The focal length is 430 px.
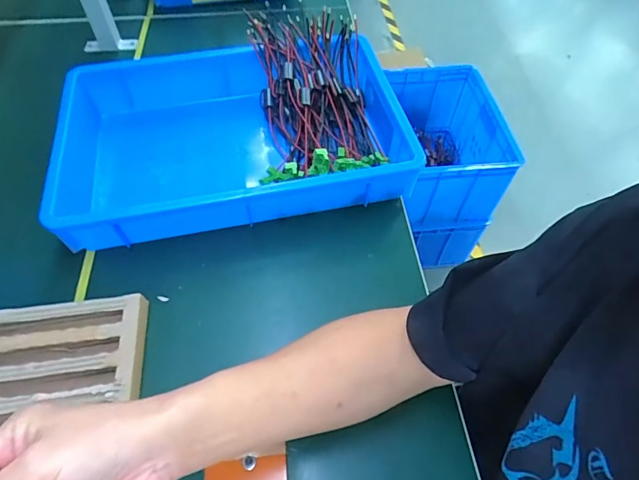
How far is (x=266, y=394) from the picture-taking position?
1.045ft

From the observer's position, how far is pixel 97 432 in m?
0.26

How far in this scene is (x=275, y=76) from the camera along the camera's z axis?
614 millimetres

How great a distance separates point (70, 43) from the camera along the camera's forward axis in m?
0.71

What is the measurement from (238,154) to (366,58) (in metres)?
0.22

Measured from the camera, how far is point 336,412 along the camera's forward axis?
0.34m

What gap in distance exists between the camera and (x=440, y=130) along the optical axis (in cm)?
125.3

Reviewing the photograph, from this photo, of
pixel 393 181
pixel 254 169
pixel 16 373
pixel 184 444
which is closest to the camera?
pixel 184 444

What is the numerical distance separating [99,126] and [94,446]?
0.49 m

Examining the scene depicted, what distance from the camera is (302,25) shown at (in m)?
0.60

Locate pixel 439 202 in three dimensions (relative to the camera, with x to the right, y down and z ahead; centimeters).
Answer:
(29.5, -9.2, 106.5)

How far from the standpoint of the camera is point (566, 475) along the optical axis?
273 millimetres

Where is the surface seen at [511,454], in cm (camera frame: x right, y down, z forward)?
(14.2, 15.9, 31.9)

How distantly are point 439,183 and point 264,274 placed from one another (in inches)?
24.59

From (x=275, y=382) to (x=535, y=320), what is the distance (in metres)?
0.19

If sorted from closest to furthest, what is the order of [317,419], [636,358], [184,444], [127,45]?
[636,358]
[184,444]
[317,419]
[127,45]

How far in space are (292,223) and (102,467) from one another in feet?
1.13

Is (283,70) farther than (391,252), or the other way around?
(283,70)

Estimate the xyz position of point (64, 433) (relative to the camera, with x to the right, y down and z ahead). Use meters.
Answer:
(-0.152, 0.116, 0.258)

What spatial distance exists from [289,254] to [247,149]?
190 millimetres

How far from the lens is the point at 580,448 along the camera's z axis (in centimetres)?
26.3

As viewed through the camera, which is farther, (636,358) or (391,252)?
(391,252)

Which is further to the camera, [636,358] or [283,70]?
[283,70]
